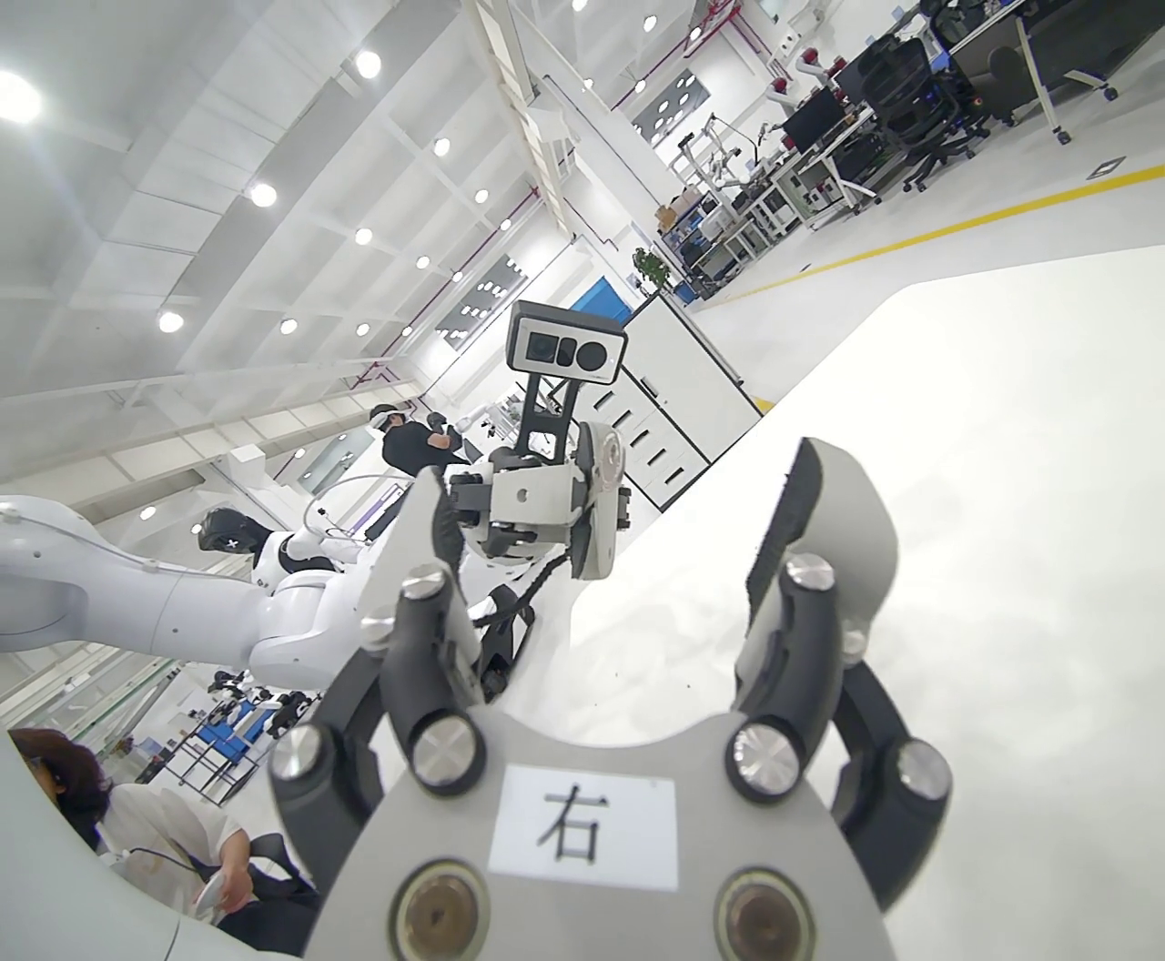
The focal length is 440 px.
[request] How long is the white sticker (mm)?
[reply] 21 mm
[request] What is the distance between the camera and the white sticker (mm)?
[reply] 49 mm
